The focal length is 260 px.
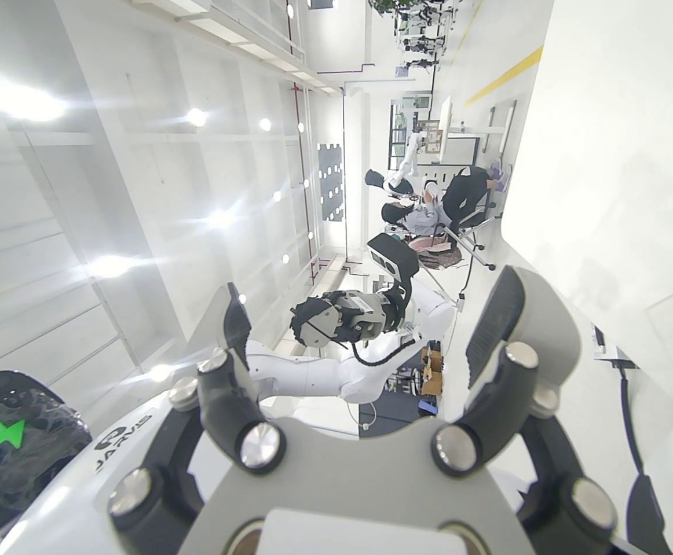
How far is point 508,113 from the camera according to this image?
2234 mm

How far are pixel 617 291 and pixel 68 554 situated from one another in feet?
2.070

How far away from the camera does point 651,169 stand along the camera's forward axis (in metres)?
0.216

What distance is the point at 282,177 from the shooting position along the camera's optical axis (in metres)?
5.706

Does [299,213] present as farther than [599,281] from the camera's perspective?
Yes

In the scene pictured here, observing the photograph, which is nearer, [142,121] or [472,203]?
[472,203]

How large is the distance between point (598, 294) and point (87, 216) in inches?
171.30

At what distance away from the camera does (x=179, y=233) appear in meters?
4.052

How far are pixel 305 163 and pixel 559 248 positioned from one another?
272.21 inches

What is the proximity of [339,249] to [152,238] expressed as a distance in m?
4.045

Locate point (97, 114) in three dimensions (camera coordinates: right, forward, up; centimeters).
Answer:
(-267.2, 312.2, 186.4)

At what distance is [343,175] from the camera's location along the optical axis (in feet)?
20.984

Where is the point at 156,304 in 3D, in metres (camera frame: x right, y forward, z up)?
(-2.611, 4.134, -0.380)

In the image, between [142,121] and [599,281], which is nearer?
[599,281]

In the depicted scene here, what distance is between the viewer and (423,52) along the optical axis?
5057 millimetres

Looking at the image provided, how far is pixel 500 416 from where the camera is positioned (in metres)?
0.064

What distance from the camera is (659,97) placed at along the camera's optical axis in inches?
8.19

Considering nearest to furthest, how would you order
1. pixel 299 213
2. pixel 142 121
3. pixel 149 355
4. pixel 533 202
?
1. pixel 533 202
2. pixel 142 121
3. pixel 149 355
4. pixel 299 213

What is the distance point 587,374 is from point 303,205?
6.289m

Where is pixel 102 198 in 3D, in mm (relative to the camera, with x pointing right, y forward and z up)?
(-2775, 3367, 964)

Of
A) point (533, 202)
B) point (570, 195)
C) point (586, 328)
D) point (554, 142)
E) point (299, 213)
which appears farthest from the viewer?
point (299, 213)

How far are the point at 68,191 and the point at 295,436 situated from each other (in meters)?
4.232

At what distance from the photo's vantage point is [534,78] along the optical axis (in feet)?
5.948
